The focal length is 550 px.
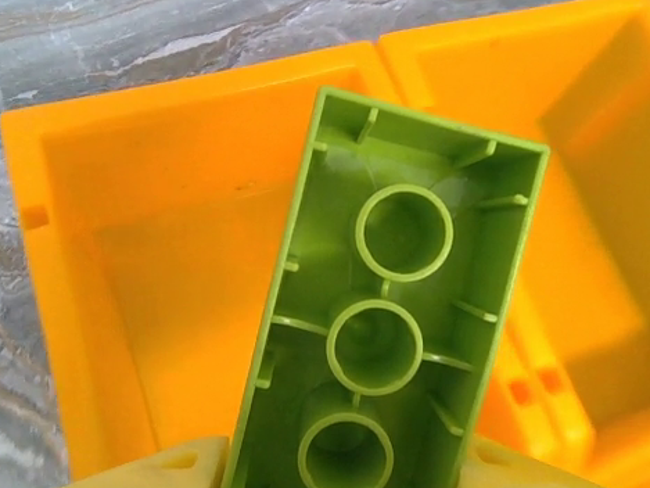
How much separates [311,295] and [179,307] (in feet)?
0.468

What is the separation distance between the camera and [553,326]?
9.46 inches

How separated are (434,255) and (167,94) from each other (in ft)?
0.393

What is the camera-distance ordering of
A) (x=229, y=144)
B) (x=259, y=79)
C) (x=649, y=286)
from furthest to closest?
(x=649, y=286) → (x=229, y=144) → (x=259, y=79)

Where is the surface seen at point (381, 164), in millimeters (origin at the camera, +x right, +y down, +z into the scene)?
(9, -13, 87)

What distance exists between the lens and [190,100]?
16.8 centimetres

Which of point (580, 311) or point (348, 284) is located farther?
point (580, 311)

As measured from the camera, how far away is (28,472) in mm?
191

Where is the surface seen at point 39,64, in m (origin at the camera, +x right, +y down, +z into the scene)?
(-0.132, -0.083, 0.251)

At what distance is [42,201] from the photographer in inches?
5.82

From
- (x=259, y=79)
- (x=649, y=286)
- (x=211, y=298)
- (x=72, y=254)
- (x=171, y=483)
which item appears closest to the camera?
(x=171, y=483)

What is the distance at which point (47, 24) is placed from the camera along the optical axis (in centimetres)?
25.9

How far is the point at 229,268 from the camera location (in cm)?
22.6

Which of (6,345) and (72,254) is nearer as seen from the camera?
(72,254)

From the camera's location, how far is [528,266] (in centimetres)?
25.0

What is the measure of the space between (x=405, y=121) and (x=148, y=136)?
118mm

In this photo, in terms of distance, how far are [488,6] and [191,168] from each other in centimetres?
20.7

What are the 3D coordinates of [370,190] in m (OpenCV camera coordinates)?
(0.007, -0.008, 0.087)

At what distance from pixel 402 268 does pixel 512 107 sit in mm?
195

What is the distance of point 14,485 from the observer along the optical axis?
18.9 centimetres

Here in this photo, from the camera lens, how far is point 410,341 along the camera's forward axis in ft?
0.254

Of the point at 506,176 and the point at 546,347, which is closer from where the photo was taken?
the point at 506,176

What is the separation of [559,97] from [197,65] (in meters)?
0.173
